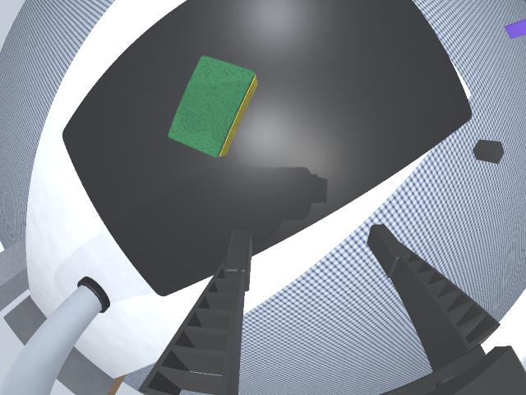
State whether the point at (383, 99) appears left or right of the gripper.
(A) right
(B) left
A

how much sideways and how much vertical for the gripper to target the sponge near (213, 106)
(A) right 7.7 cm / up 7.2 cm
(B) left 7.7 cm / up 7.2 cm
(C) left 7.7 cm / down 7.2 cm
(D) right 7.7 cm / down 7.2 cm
B

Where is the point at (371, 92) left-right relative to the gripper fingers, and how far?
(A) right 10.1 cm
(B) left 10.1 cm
A

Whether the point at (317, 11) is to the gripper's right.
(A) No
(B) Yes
B

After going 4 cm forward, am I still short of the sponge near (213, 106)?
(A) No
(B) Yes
B

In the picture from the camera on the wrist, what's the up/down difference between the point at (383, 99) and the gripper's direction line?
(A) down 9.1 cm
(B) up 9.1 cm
B

